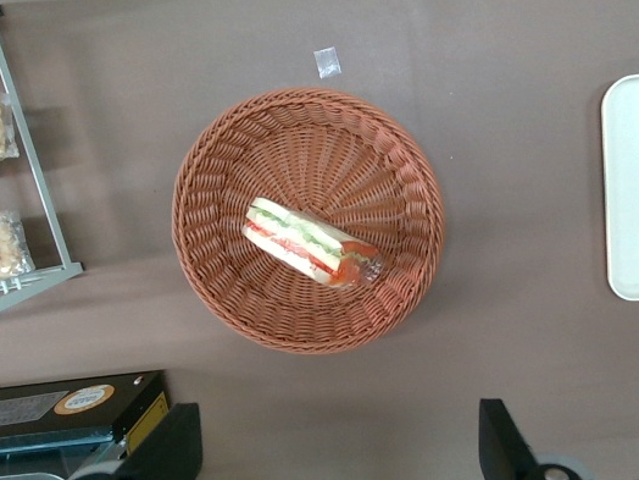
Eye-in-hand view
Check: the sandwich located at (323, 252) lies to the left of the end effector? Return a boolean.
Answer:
true
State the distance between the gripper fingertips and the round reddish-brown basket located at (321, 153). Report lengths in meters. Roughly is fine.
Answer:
The Euclidean distance from the gripper fingertips to the round reddish-brown basket located at (321, 153) is 0.40m.
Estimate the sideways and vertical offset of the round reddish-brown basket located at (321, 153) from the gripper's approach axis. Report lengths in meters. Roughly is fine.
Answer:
The alignment correction needed for the round reddish-brown basket located at (321, 153) in the tool frame is 0.04m left and 0.08m up.
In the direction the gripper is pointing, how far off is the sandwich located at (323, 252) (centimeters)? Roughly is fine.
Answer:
Along the tool axis, the sandwich located at (323, 252) sits beyond the tool tip by 29cm.
